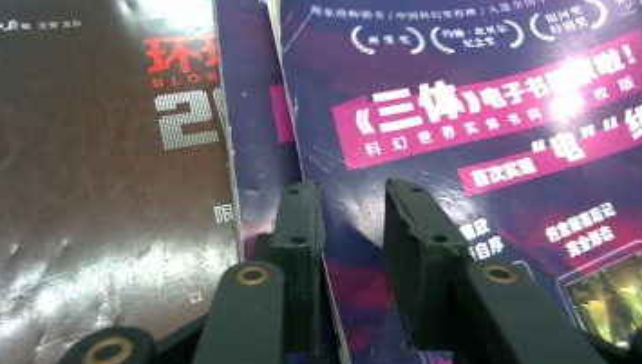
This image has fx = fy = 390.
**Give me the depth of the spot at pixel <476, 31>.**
16.7 centimeters

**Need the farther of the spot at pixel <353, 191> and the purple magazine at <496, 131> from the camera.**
The purple magazine at <496, 131>

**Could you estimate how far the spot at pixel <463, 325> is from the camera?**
6.7 centimeters

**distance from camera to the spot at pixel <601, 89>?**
16.1 centimeters

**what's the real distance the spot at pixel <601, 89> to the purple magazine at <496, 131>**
5.5 centimeters

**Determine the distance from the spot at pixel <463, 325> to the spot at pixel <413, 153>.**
7.8 centimeters

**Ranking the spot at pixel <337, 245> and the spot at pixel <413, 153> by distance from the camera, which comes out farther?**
The spot at pixel <413, 153>

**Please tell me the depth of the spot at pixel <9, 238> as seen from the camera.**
10.7 centimeters

